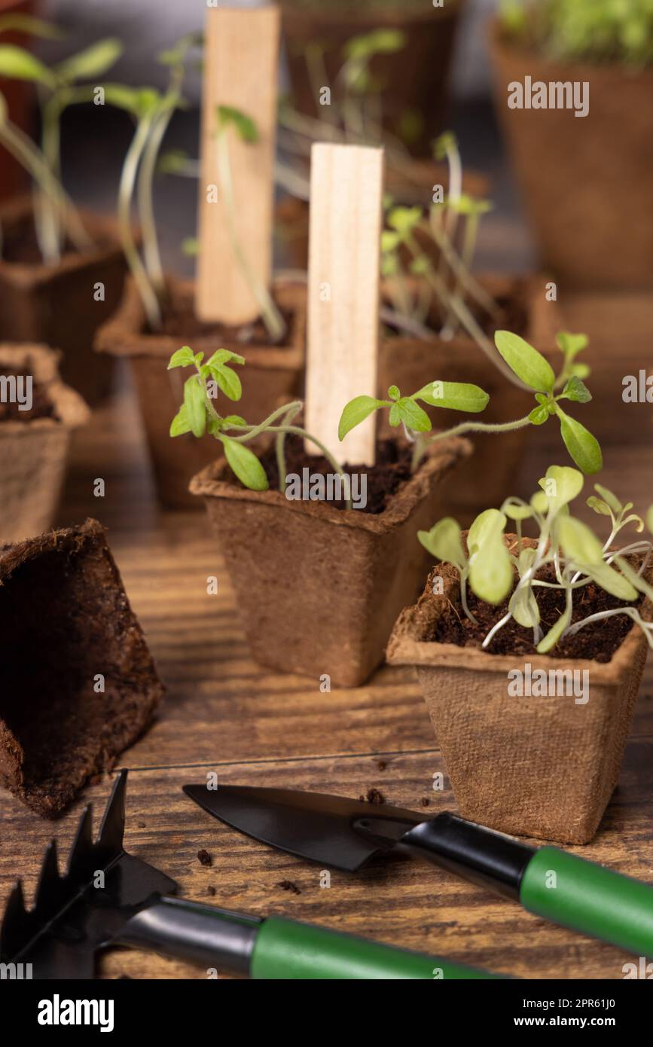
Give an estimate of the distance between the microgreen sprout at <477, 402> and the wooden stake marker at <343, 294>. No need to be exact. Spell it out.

eighty-two millimetres

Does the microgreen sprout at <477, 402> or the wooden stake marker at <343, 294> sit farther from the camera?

the wooden stake marker

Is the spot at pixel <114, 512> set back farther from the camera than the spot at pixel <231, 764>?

yes

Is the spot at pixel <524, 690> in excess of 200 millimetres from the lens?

yes

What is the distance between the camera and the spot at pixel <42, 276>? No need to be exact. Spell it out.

six hundred twenty-nine millimetres

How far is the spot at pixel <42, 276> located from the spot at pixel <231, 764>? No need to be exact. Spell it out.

two hundred nineteen millimetres

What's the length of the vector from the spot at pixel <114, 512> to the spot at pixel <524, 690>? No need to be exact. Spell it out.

two hundred eight millimetres

